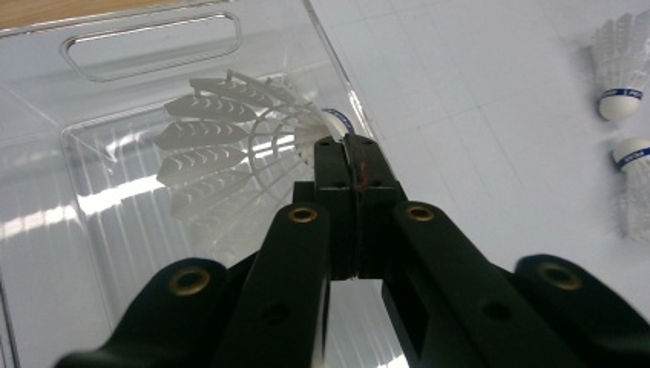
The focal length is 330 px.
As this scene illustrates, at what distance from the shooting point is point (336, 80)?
25.3cm

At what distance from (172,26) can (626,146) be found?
36.6cm

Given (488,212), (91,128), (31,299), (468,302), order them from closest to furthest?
(468,302) → (31,299) → (91,128) → (488,212)

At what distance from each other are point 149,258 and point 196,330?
167 millimetres

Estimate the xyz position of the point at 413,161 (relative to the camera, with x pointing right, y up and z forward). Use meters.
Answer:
(0.066, 0.016, 0.246)

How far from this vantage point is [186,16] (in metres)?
0.243

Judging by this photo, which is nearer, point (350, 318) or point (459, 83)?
point (350, 318)

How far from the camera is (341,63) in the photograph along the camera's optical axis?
258 millimetres

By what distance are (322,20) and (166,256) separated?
209 millimetres

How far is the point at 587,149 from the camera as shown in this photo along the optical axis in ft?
0.926

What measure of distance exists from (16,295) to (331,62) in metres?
0.243

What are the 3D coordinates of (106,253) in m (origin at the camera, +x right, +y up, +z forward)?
(-0.125, -0.040, 0.190)

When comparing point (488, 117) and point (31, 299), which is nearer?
point (31, 299)

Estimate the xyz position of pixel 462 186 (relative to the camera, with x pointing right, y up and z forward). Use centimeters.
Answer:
(10.4, -0.2, 24.9)

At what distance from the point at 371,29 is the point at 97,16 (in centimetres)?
20.2

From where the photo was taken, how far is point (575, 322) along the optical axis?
51mm

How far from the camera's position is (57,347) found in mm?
174

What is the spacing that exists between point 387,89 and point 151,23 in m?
0.179

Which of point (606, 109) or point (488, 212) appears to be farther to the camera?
point (606, 109)

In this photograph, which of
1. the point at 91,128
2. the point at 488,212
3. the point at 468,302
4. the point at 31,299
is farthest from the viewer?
the point at 488,212

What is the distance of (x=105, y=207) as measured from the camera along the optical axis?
19.7cm

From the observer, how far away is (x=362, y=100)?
0.252 m

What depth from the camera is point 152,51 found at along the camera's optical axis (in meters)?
0.230
